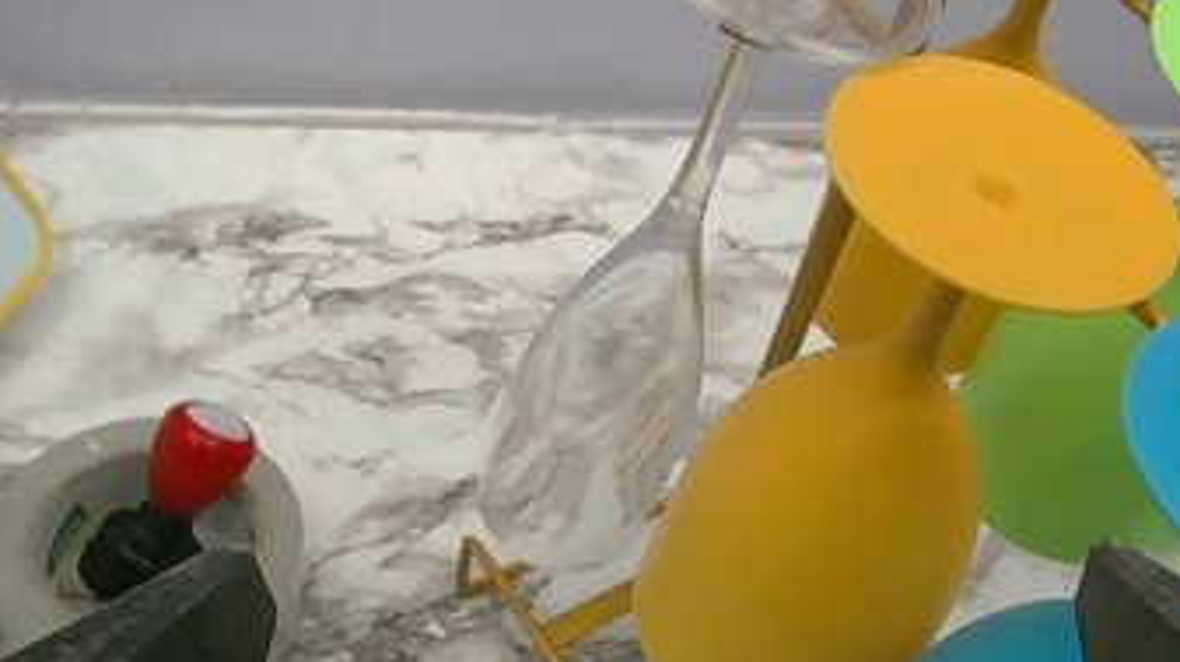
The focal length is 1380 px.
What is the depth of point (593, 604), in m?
0.53
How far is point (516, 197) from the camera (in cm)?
72.3
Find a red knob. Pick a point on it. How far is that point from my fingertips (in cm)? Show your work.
Where the fingertips would meet: pixel (674, 580), depth ~ 14.9 cm
Red knob: pixel (201, 457), depth ~ 49.2 cm
Forward = object depth - fingertip depth = 49.2 - 14.9 = 34.3 cm
Right of the fingertips ~ -18.6 cm
Down from the fingertips ~ 0.0 cm
Total distance = sqrt(forward**2 + right**2 + down**2) = sqrt(34.3**2 + (-18.6)**2 + 0.0**2) = 39.0 cm
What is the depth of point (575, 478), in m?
0.40
